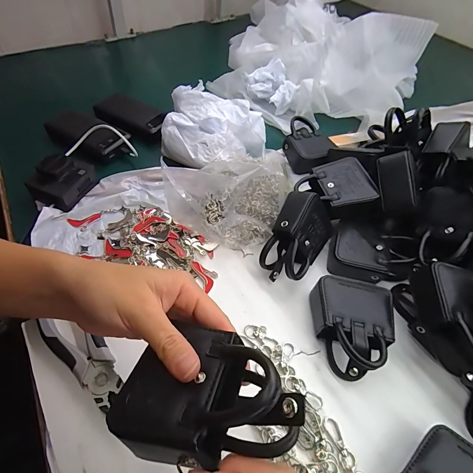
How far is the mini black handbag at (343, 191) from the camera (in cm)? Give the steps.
Edges: (294, 190), (378, 190)
Physical span ≈ 11.0 cm
Apparent span = 378 − 294 = 84 px
Focal length ≈ 290 px
Depth = focal length × physical span ÷ apparent span = 290 × 11.0 ÷ 84 = 38.0 cm
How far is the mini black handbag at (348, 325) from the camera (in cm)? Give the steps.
Edges: (352, 279), (352, 381)
Physical span ≈ 10.7 cm
Apparent span = 381 − 279 = 102 px
Depth = focal length × physical span ÷ apparent span = 290 × 10.7 ÷ 102 = 30.4 cm
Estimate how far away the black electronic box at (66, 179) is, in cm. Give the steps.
Edges: (40, 202), (82, 160)
Physical span ≈ 8.9 cm
Apparent span = √((82 − 40)² + (202 − 160)²) = 59 px
Depth = focal length × physical span ÷ apparent span = 290 × 8.9 ÷ 59 = 43.7 cm
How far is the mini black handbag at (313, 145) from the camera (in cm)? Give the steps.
Edges: (290, 126), (327, 160)
Physical span ≈ 8.5 cm
Apparent span = √((327 − 290)² + (160 − 126)²) = 50 px
Depth = focal length × physical span ÷ apparent span = 290 × 8.5 ÷ 50 = 49.3 cm
